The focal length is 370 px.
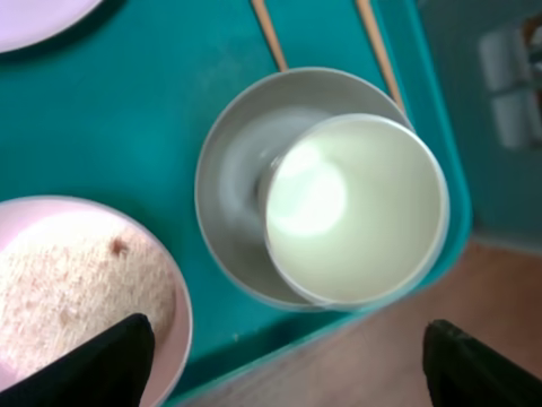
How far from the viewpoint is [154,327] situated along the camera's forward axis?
0.683ft

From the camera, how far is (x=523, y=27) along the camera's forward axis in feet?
0.53

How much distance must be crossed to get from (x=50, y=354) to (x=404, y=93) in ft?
0.83

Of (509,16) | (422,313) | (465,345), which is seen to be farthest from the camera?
(422,313)

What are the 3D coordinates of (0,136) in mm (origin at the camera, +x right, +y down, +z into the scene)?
(-143, -36, 200)

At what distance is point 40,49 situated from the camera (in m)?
0.20

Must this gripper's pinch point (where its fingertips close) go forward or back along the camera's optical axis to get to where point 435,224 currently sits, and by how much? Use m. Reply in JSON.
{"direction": "forward", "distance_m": 0.059}

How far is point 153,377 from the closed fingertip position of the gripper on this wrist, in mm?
132

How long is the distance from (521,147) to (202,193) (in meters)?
0.17

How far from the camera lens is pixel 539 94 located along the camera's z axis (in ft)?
0.55

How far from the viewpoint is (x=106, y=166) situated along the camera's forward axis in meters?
0.21

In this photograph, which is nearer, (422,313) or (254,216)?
(254,216)

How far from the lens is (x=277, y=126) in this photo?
0.685 feet

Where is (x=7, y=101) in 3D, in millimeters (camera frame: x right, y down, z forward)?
(-139, -54, 199)

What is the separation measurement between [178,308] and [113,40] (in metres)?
0.15

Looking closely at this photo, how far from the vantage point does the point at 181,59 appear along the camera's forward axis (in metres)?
0.21

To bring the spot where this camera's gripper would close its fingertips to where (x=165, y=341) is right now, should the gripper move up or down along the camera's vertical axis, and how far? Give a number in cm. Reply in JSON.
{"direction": "down", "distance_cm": 4.2}

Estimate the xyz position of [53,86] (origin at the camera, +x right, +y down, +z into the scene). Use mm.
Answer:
(-116, -63, 201)

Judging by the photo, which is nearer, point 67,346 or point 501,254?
point 67,346

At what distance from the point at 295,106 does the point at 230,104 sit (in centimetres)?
3.6

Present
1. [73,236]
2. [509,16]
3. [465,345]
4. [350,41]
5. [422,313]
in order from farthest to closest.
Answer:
[422,313], [350,41], [73,236], [509,16], [465,345]

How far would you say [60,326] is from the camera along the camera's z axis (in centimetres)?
19.9

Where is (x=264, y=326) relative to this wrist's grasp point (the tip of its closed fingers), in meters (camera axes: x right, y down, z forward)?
(-0.008, 0.045, 0.141)

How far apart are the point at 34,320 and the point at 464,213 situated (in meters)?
0.26

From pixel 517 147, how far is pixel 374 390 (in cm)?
18.7

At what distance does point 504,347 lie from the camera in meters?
0.27
